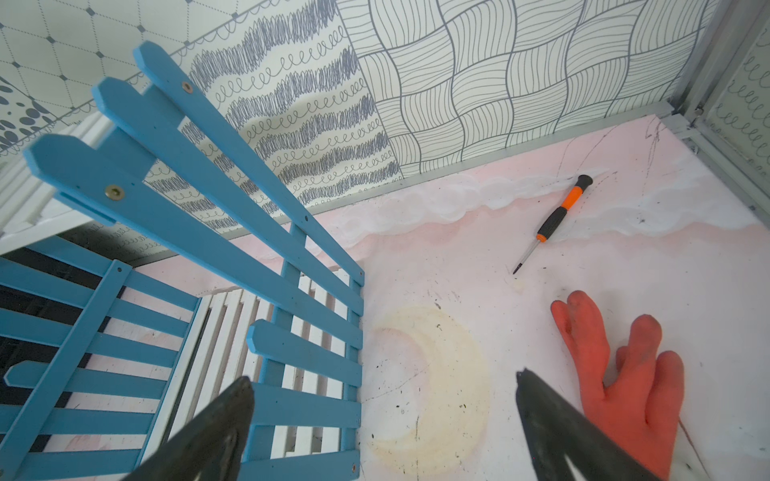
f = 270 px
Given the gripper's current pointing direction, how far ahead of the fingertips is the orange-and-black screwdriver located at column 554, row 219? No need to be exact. 22 centimeters
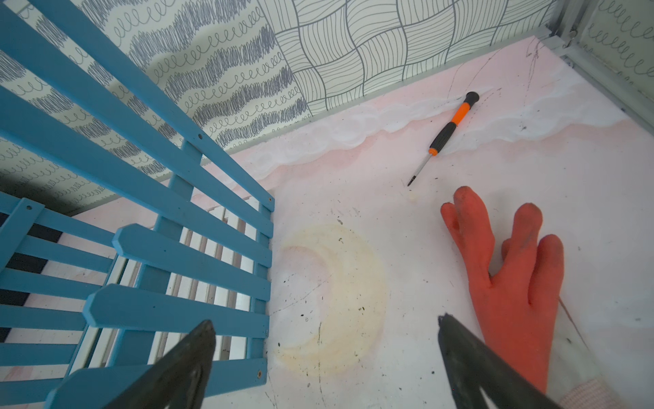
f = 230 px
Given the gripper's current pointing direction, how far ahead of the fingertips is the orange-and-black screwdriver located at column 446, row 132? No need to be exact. 22 centimeters
